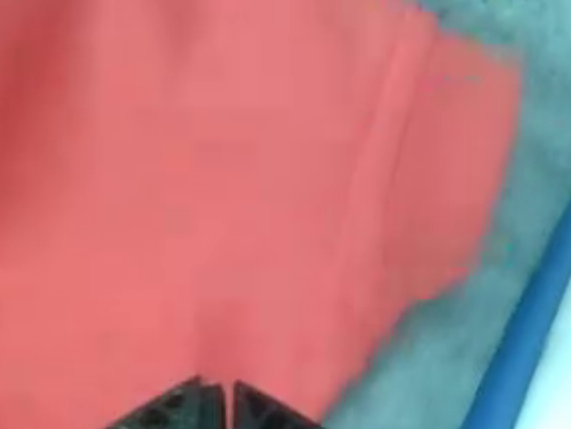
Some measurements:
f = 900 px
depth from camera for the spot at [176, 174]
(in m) approximately 0.203 meters
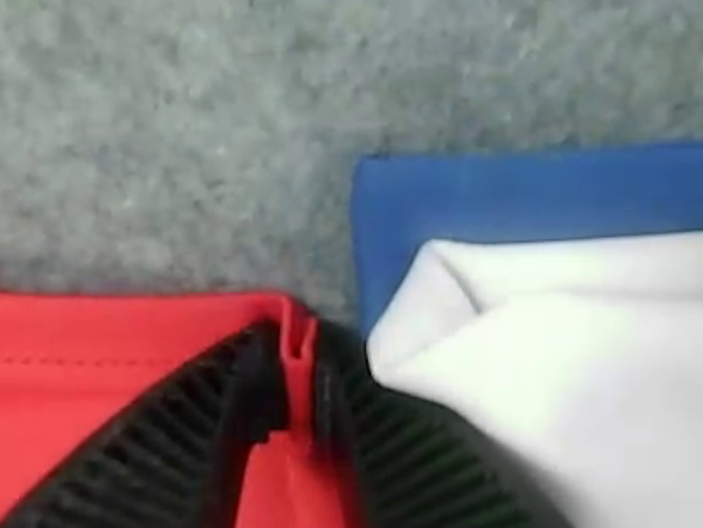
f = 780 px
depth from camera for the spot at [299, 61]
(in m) approximately 0.103 meters
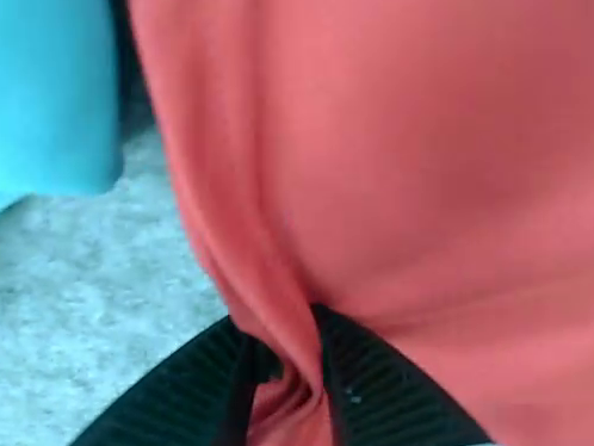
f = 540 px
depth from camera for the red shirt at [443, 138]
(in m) approximately 0.088 meters
